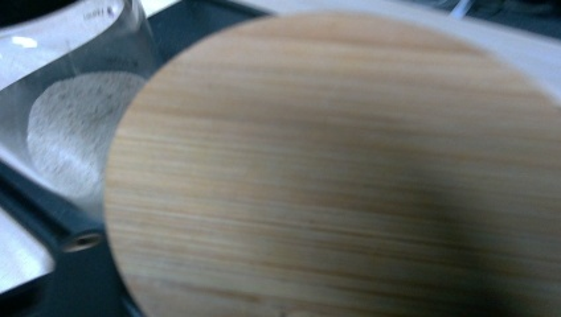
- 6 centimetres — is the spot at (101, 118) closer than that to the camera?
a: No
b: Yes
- a
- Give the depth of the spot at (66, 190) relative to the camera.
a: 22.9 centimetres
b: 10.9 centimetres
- b
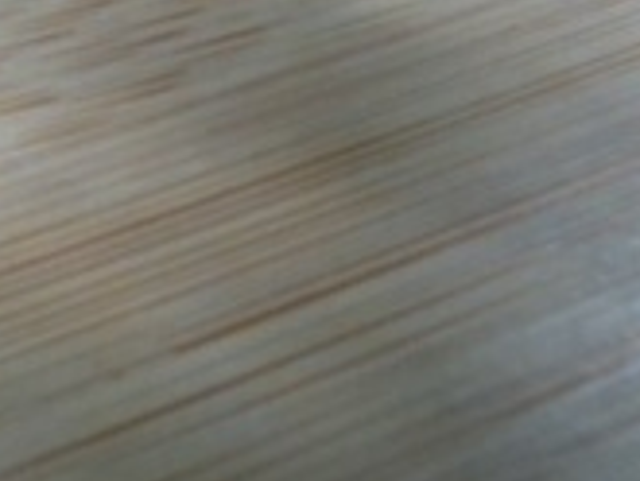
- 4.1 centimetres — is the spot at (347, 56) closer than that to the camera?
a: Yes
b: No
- b
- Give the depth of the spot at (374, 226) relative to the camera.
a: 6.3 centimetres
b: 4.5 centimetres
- a
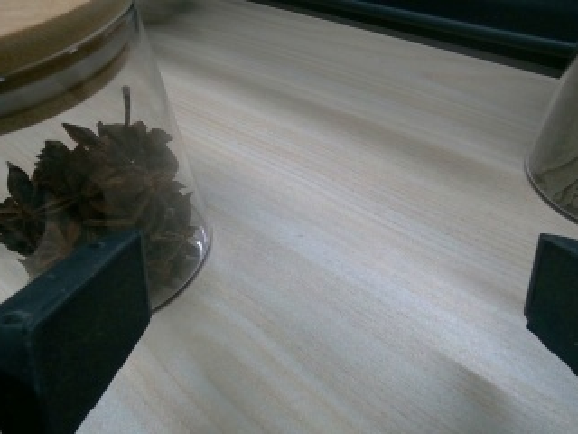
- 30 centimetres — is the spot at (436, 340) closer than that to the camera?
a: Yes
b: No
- a
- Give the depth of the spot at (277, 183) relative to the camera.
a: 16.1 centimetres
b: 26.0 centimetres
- a
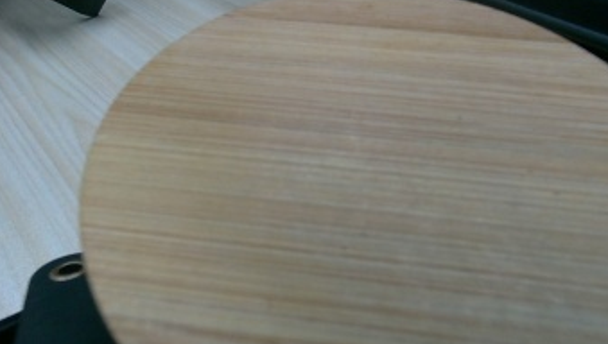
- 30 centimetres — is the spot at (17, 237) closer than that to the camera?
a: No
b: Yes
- b
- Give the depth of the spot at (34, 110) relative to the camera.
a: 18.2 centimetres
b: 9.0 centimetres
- a
